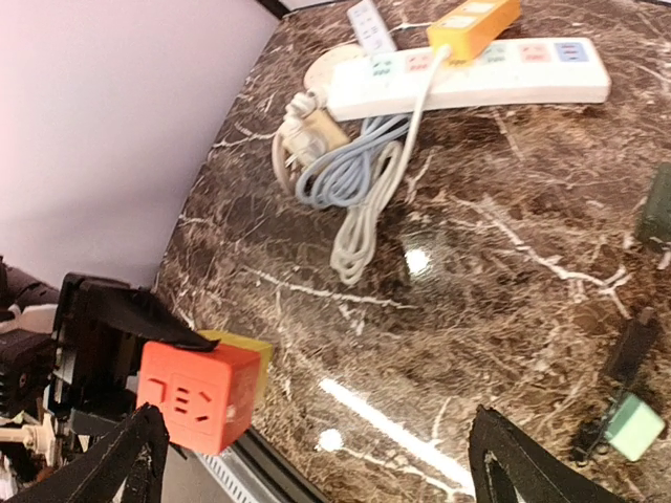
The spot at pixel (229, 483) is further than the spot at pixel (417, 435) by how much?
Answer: 0.121 m farther.
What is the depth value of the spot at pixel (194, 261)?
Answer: 0.618 m or so.
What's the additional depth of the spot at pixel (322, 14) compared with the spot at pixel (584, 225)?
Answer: That's about 0.335 m.
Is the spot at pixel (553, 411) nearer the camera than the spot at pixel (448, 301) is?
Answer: yes
